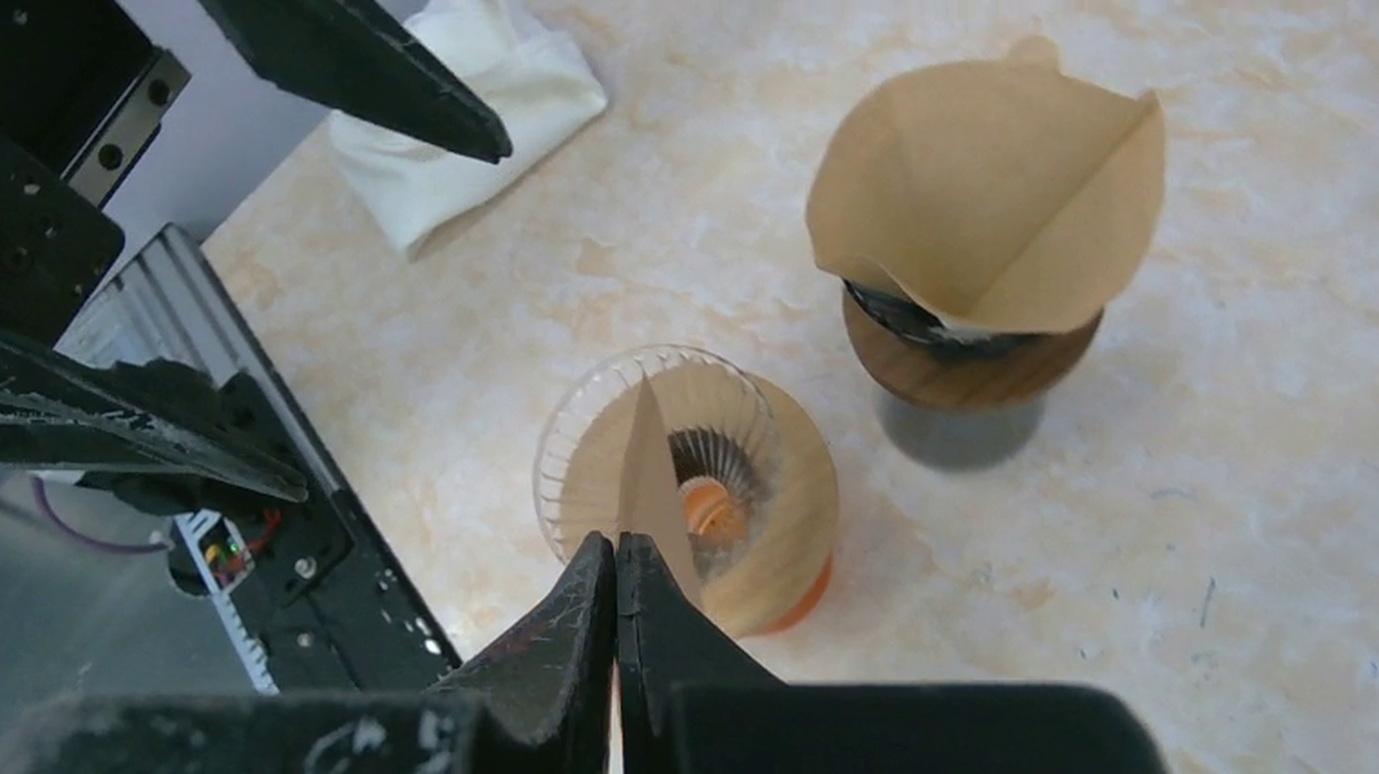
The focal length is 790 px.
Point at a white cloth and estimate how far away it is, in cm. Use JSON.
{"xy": [516, 62], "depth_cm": 55.2}
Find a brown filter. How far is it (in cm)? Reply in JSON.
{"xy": [985, 198], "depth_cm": 29.0}
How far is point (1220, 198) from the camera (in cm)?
42.9
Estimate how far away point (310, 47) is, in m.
0.167
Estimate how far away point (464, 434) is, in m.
0.553
